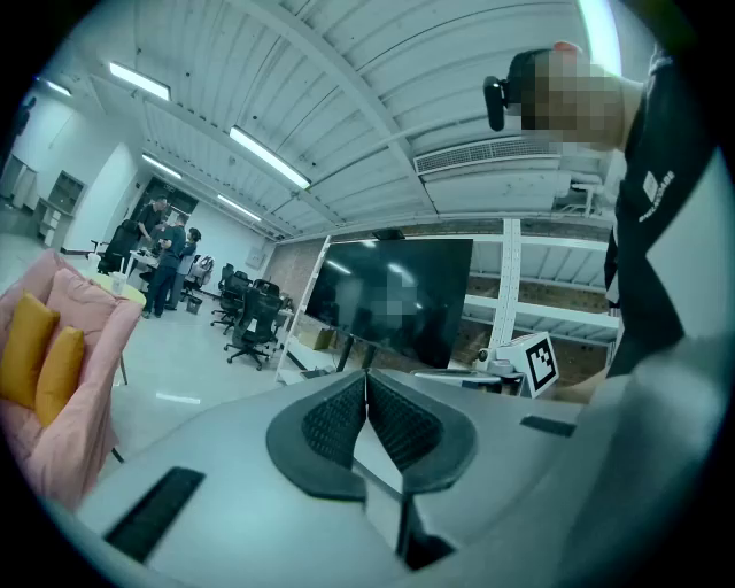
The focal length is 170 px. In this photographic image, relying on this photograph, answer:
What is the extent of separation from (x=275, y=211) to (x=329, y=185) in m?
2.46

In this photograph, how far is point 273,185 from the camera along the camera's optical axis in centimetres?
293.9

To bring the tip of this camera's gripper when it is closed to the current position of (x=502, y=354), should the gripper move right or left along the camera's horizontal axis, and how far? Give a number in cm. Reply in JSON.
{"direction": "right", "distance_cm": 16.6}

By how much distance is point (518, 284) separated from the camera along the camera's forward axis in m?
0.76

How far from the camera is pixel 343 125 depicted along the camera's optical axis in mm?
1415

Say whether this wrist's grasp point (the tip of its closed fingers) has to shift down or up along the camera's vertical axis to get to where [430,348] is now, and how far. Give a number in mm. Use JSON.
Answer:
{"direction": "down", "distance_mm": 240}

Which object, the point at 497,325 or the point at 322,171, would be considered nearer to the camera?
the point at 497,325

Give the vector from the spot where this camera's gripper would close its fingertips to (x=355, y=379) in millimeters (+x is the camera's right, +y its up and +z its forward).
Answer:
(-14, 0, -17)

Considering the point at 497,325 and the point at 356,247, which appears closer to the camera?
the point at 497,325

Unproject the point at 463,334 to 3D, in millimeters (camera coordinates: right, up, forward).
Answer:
(844, -415, 1355)

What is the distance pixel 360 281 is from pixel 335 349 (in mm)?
1179

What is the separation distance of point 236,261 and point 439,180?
553.0 centimetres

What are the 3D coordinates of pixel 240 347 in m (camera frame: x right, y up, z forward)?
(-1.746, -0.850, 2.054)

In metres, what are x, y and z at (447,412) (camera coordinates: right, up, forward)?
(0.033, -0.051, 0.057)

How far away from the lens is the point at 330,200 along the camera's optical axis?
2.92m

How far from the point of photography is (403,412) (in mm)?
73

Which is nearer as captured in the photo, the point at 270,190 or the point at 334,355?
the point at 334,355

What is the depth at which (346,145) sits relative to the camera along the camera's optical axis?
5.473 feet

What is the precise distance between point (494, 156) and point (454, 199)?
0.61 metres

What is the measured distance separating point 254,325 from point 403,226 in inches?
94.05

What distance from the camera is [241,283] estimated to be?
3.68 metres

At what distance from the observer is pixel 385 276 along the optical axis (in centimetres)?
108.3

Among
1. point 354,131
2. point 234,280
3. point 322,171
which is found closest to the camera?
point 354,131

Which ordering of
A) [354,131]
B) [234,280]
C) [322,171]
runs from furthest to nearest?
[234,280] → [322,171] → [354,131]

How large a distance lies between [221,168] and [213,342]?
3461mm

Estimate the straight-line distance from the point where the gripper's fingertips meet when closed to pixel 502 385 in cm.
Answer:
16.1

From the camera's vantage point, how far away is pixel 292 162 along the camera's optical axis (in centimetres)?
214.3
